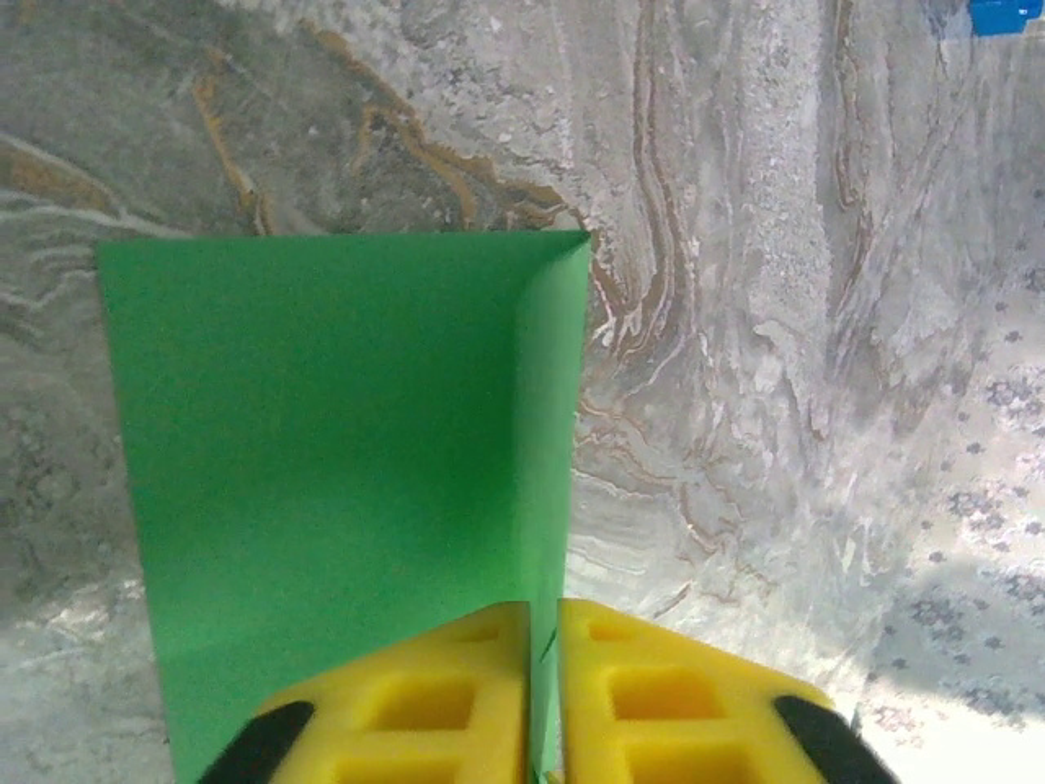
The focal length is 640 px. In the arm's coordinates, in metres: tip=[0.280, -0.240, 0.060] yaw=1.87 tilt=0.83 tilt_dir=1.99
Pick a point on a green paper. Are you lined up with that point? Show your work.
Green paper: pixel (346, 407)
Spot straight below the gripper: (384, 534)
Gap right in the picture ≈ -0.004 m
Gap up in the picture ≈ 0.026 m
Picture right, in the arm's axes = (cos(yaw), sin(yaw)) = (cos(1.87), sin(1.87)) = (-0.295, 0.956)
Picture up, in the arm's axes = (-sin(yaw), cos(yaw)) = (-0.956, -0.295)
Move = gap right × picture right + gap up × picture up = -0.004 × (-0.295, 0.956) + 0.026 × (-0.956, -0.295) = (-0.024, -0.011) m
Goal = tip + move = (0.280, -0.240) + (-0.024, -0.011) = (0.256, -0.251) m
Distance to move = √((-0.024)² + (-0.011)²) = 0.026 m
Lined up (within 0.02 m)? 0.026 ≥ 0.02, so no
